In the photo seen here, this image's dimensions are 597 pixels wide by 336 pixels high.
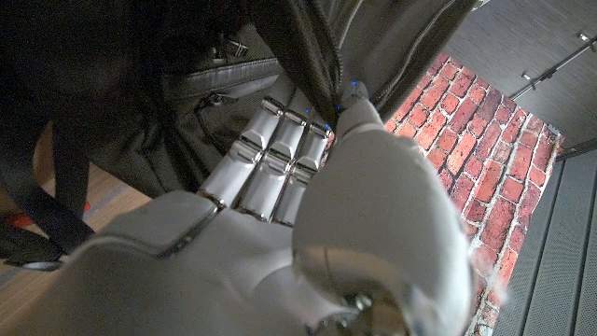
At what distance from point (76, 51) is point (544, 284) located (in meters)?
1.871

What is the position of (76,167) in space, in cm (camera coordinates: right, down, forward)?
(-23.3, -0.8, 21.3)

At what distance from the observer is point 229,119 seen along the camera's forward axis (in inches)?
8.01

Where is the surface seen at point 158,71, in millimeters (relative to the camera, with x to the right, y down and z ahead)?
(-105, -70, 151)

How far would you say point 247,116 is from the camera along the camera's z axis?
227 millimetres

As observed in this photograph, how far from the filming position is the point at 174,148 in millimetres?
185

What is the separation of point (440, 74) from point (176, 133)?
3.453ft

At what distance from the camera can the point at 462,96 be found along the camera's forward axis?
85.6cm

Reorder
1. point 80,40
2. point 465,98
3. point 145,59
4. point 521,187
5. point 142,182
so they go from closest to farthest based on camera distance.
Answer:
point 80,40, point 145,59, point 142,182, point 521,187, point 465,98

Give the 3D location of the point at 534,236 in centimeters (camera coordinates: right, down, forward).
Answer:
(141.0, 34.4, 126.0)

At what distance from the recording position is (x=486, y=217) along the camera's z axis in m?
0.698

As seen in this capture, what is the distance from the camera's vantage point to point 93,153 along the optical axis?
15.9cm

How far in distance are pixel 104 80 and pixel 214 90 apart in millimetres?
68

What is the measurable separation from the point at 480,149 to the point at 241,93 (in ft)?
3.130

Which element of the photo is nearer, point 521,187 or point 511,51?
point 521,187

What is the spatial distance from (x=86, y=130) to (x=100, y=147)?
0.54 inches

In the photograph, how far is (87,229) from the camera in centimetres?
22.4

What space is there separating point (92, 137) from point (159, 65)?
7.0cm

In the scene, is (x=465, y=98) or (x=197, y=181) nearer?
(x=197, y=181)

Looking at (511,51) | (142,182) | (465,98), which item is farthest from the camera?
(511,51)

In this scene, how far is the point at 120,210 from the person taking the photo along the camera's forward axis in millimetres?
364

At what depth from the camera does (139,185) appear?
0.602 ft

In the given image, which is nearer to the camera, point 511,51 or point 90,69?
point 90,69
